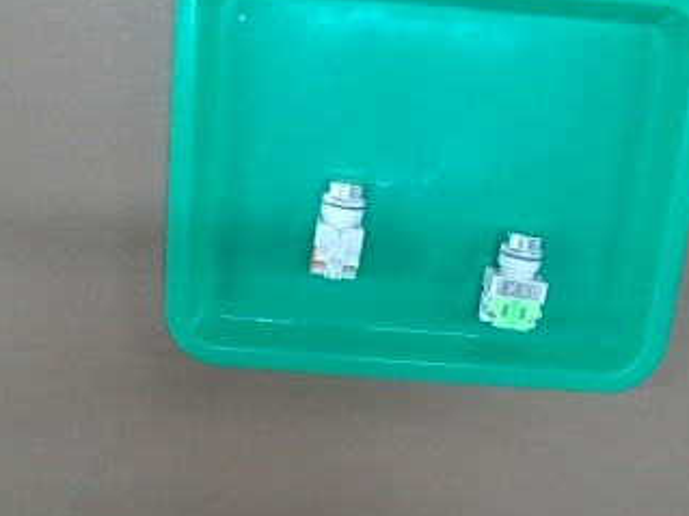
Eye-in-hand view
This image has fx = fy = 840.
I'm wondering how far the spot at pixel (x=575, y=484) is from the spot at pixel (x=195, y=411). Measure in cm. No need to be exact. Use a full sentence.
As the crow flies, the spot at pixel (x=195, y=411) to the spot at pixel (x=575, y=484) is 28cm.
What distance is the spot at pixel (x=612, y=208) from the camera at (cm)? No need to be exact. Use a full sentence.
The camera is separated from the spot at pixel (x=612, y=208) by 57cm.
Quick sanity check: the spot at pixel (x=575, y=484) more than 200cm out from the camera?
no
